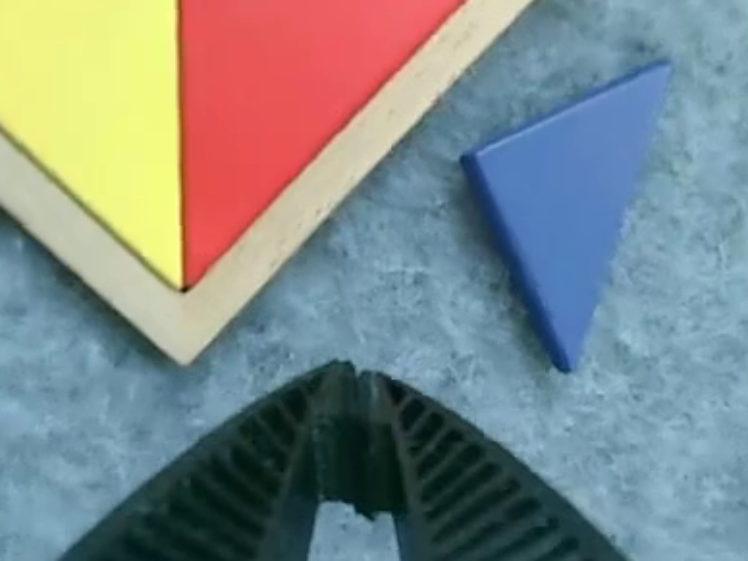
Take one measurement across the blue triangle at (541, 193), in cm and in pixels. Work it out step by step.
Physical size ≈ 3.3 cm
Endpoints: (464, 168), (622, 219)
Size in the image = √((622 - 464)² + (219 - 168)²) = 166 px
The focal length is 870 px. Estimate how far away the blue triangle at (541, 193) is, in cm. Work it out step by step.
Depth = focal length · physical size / size in the image = 870 · 3.3 / 166 = 17.3 cm
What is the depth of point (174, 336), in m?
0.159
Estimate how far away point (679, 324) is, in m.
0.181
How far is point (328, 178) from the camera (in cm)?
16.3
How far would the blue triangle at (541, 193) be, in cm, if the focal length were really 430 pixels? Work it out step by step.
Depth = focal length · physical size / size in the image = 430 · 3.3 / 166 = 8.5 cm
